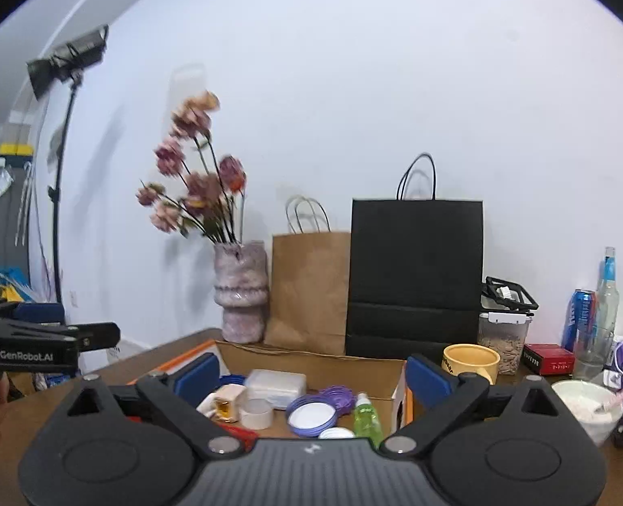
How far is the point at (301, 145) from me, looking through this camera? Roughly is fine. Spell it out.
seventy-three centimetres
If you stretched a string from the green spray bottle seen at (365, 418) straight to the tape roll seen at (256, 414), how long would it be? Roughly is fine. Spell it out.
fourteen centimetres
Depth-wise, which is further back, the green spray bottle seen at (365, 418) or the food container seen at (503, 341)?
the food container
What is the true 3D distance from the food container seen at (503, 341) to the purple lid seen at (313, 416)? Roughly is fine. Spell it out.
thirty-eight centimetres
